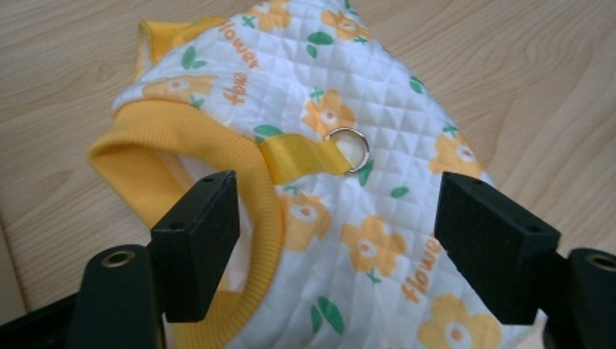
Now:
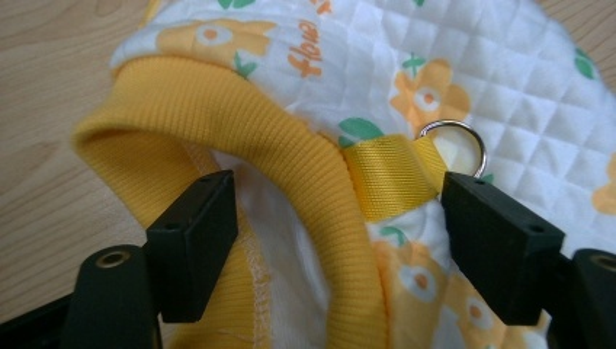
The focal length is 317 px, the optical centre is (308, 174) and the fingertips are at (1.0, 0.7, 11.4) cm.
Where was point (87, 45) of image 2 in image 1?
[92, 102]
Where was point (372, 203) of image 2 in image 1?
[279, 173]
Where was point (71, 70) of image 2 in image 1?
[81, 120]
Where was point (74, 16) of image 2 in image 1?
[81, 84]
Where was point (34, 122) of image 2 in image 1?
[54, 158]
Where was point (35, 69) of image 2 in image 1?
[54, 121]
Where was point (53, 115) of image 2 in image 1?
[68, 152]
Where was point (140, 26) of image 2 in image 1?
[130, 84]
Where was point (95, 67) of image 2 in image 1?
[98, 116]
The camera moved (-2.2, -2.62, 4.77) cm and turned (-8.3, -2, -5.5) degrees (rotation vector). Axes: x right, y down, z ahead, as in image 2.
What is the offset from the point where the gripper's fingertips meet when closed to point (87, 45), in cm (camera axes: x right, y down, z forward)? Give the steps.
In image 1: (92, 102)
Lens distortion: small, but the shift is too small to rely on once the turn is undone
Depth ~ 13.3 cm
Right of the camera ~ -9.4 cm
Down from the camera ~ -5.5 cm
Offset = (right, down, depth) - fingertips = (-9.4, -5.5, 13.3) - (1.0, 0.7, 11.4) = (-10.4, -6.2, 1.9) cm
Is that point where the fingertips would close? no
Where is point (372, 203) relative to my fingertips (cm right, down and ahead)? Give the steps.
In image 1: (279, 173)
Lens distortion: small
With the camera's turn undone = (279, 173) rotated by (8.3, 2, 5.5) degrees = (292, 125)
Disparity in x = 292 - 372 = -80 px
Pixels from centre = 292 - 308 = -16 px
Depth = (focal length * move right - pixels from centre * move ahead) / disparity = (317 * (-2.2) - (-16) * 4.77) / (-80) = (-697.4 - (-76.32)) / (-80) = -621.08 / (-80) = 7.8 cm
Right of the camera = (x - centre x) * depth / focal length = (372 - 308) * 7.8 / 317 = 1.6 cm
Down from the camera = (y - centre y) * depth / focal length = (203 - 174) * 7.8 / 317 = 0.7 cm
Offset = (right, down, depth) - fingertips = (1.6, 0.7, 7.8) - (1.0, 0.7, 11.4) = (0.6, 0.0, -3.6) cm
Is that point where the fingertips would close? maybe
